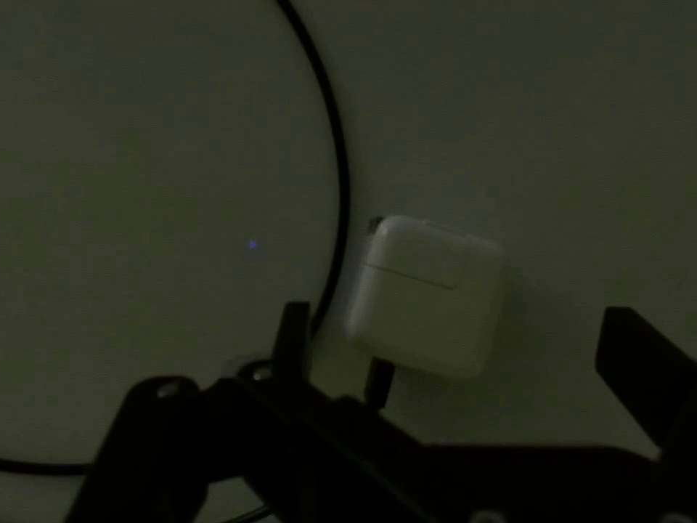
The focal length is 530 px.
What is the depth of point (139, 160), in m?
0.188
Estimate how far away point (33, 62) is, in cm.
18.3
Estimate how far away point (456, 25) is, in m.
0.198
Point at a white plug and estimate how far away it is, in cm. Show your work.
Location: (429, 291)
Edges: (359, 276), (498, 318)
Apparent span = √((498 − 359)² + (318 − 276)²) = 145 px
True span ≈ 4.6 cm
Distance = focal length × true span ÷ apparent span = 530 × 4.6 ÷ 145 = 16.8 cm
